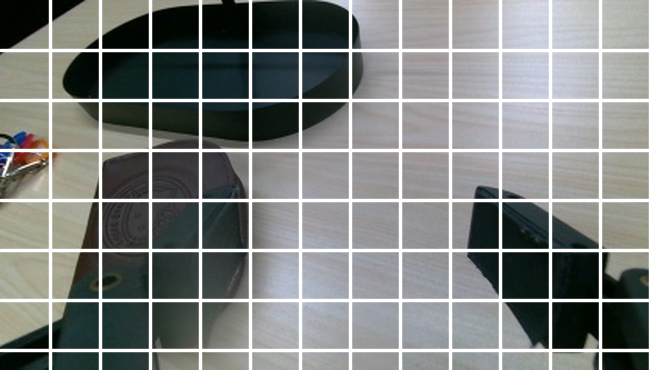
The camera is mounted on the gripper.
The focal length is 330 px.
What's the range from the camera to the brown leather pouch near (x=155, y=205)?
7 inches

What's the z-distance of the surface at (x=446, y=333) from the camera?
6 inches

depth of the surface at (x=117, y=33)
14 inches

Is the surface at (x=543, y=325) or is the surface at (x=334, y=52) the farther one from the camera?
the surface at (x=334, y=52)

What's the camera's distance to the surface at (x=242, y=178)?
9 inches

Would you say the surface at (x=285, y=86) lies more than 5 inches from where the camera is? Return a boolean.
true

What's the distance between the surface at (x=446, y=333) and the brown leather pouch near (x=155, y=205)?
6 inches

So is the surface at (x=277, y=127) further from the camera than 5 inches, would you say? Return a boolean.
true

